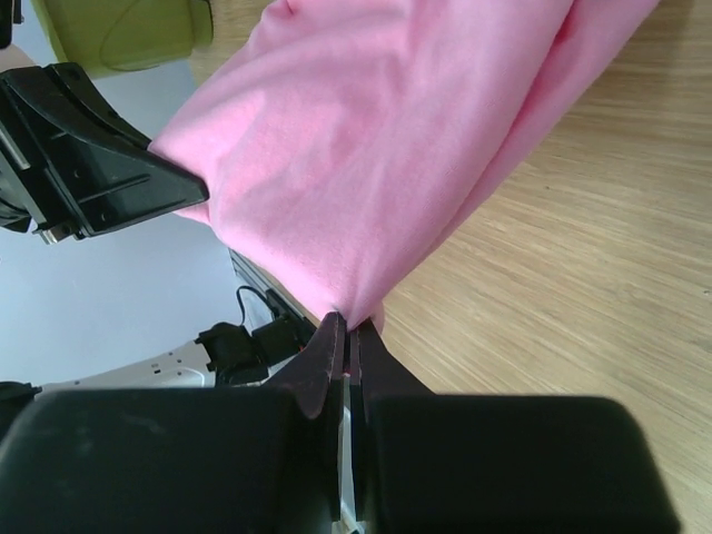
(1) Find the distance between pixel (537, 261) and the camera. Use a full sentence.
Solution: The range from the camera to pixel (537, 261) is 9.4 inches.
(2) Find the distance between pixel (468, 244) and the camera. Use a full sentence.
Solution: The range from the camera to pixel (468, 244) is 11.0 inches.
(3) Find the distance between pixel (501, 322) and the camera. Use a full sentence.
Solution: The range from the camera to pixel (501, 322) is 11.1 inches.
(4) Find the distance between pixel (176, 178) and the camera. Use a full sentence.
Solution: The range from the camera to pixel (176, 178) is 10.3 inches.
